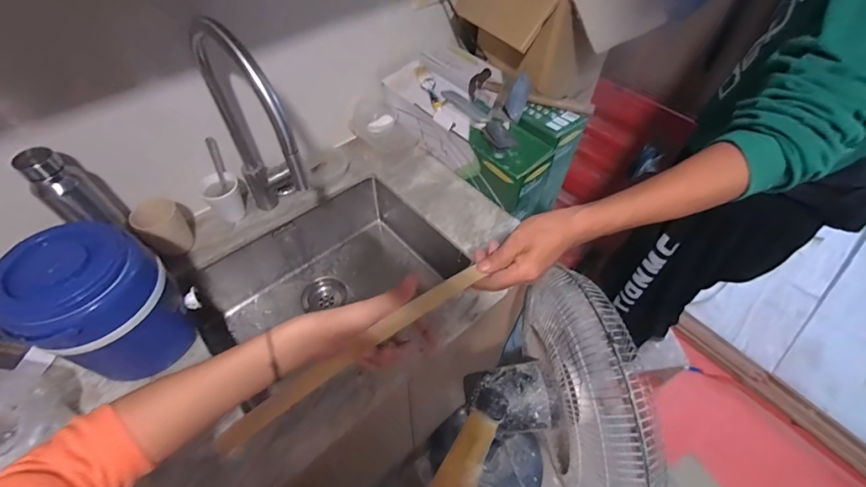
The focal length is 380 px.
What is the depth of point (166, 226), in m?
0.72
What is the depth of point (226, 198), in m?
0.79
